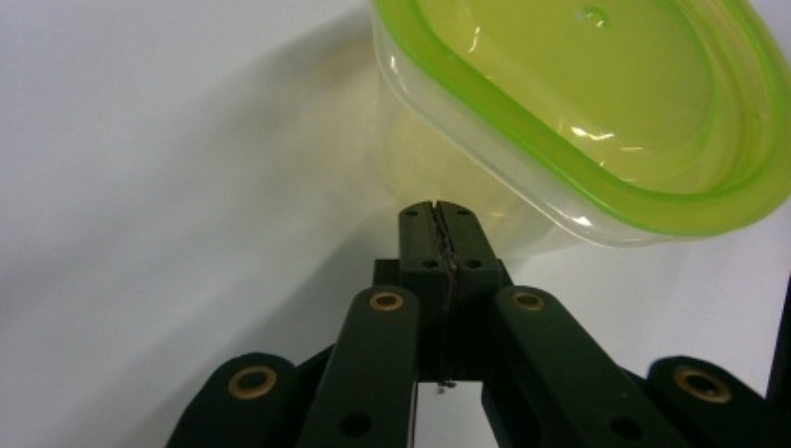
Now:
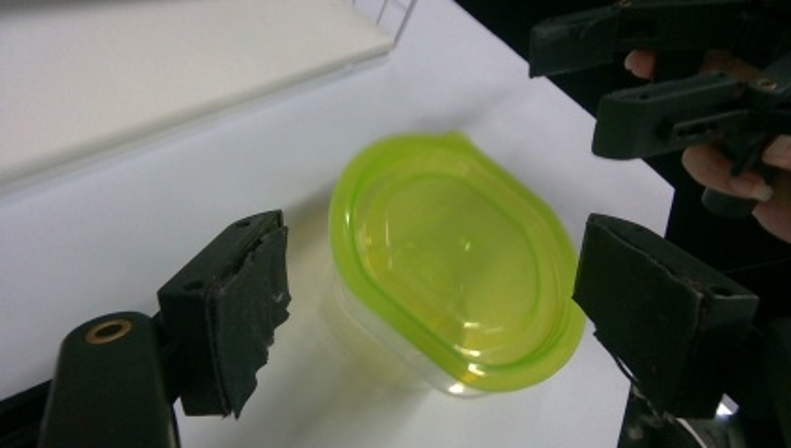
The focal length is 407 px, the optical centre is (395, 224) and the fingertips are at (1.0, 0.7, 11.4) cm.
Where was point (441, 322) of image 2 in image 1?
[565, 127]
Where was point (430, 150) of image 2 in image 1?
out of view
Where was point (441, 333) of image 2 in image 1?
[571, 140]
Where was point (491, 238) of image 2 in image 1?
[630, 14]
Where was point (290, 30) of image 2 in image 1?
out of view
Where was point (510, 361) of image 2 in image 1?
[687, 192]
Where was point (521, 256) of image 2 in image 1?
[682, 46]
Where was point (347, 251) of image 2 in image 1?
[404, 8]
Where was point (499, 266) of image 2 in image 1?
[647, 56]
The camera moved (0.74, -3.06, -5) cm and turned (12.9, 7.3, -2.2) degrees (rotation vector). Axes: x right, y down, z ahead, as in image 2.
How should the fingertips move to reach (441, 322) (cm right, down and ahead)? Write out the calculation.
In image 1: (565, 127)
Lens distortion: small
Corrected for the turn = (565, 127) rotated by (-12.9, -7.3, 2.2) degrees = (505, 228)
Shift in y = 228 - 322 = -94 px
Pixels from centre = 228 - 224 = 4 px
Depth = (focal length * move down - pixels from centre * move ahead) / shift = (407 * (-3.06) - 4 * (-5)) / (-94) = (-1245.42 - (-20)) / (-94) = -1225.42 / (-94) = 13.0 cm
Right of the camera = (x - centre x) * depth / focal length = (441 - 395) * 13.0 / 407 = 1.5 cm
Down from the camera = (y - centre y) * depth / focal length = (322 - 224) * 13.0 / 407 = 3.1 cm
From the fingertips = (right, down, depth) - fingertips = (1.5, 3.1, 13.0) - (1.0, 0.7, 11.4) = (0.5, 2.4, 1.6) cm
Between the fingers? no
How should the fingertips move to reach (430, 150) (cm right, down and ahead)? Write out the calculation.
In image 1: out of view, so can't triangulate
Estimated depth: about 17.0 cm
Right of the camera = (x - centre x) * depth / focal length = (430 - 395) * 17.0 / 407 = 1.5 cm
Down from the camera = (y - centre y) * depth / focal length = (150 - 224) * 17.0 / 407 = -3.1 cm
From the fingertips = (right, down, depth) - fingertips = (1.5, -3.1, 17.0) - (1.0, 0.7, 11.4) = (0.5, -3.8, 5.6) cm
Between the fingers? no
